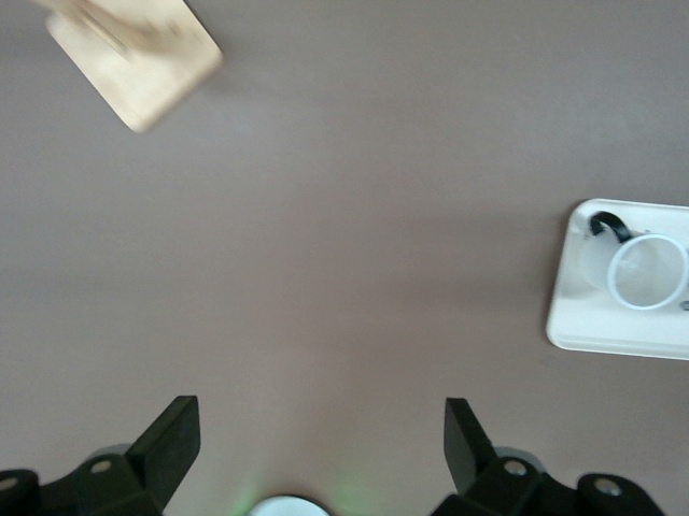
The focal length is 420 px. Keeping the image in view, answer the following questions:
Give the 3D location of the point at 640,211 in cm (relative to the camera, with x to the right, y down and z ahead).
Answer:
(40.0, -7.0, 56.6)

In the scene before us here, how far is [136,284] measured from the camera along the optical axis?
60.8 centimetres

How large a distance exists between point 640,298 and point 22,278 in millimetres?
865

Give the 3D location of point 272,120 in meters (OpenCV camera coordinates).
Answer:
(-0.099, -0.188, 0.552)

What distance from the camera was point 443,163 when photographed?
1.833 ft

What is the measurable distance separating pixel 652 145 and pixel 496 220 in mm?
223

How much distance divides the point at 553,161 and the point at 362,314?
1.100ft

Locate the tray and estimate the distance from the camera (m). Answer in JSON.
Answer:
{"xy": [614, 334], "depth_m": 0.607}

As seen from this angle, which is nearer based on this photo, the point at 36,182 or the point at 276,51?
the point at 276,51

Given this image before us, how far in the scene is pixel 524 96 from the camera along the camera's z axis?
0.537m

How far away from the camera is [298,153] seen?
1.839 ft

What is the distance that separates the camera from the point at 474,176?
0.562 metres

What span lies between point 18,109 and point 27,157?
63 mm

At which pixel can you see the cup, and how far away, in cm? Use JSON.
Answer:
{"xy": [645, 270], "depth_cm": 57.1}

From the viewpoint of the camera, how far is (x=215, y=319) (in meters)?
0.617

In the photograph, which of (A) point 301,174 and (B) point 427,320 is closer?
(A) point 301,174

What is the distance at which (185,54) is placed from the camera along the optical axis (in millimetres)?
528

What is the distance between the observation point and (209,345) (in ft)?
2.056

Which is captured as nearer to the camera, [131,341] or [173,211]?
[173,211]
